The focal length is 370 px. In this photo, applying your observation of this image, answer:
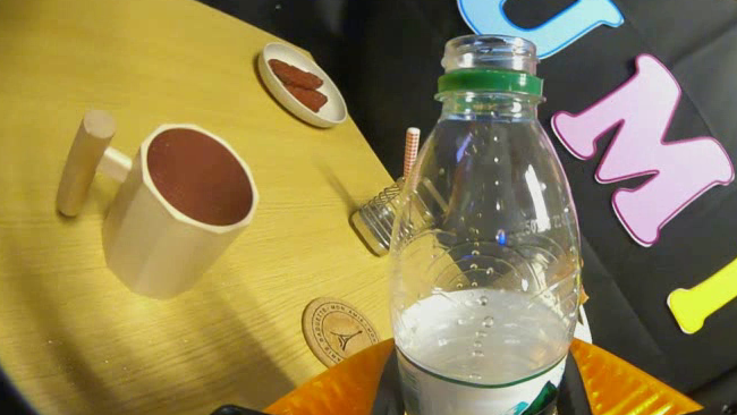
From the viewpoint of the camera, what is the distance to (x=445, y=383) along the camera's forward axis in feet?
0.310

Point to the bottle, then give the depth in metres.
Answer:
(484,264), 0.088 metres

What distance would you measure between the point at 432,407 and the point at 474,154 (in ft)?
0.292

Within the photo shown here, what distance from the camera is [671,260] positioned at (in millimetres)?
552

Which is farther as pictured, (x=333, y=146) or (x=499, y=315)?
(x=333, y=146)

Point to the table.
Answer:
[66, 332]

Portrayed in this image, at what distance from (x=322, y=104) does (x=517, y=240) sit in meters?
0.647

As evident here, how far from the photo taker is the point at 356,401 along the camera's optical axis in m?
0.097

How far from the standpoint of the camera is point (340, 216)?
0.504 meters

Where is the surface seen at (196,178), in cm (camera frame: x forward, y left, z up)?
(20.5, 10.5, 1.7)

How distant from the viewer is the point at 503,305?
0.088 metres

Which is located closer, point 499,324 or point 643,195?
point 499,324

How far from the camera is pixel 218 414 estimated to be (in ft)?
0.262

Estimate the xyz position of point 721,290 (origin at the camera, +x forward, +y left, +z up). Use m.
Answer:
(0.508, -0.726, -0.232)

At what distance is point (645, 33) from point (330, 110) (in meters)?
0.667

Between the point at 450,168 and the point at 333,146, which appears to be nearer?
the point at 450,168

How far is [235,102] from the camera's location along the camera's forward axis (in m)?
0.480

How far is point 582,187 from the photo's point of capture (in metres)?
0.611

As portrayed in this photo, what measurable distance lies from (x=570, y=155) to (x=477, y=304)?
25.28 inches
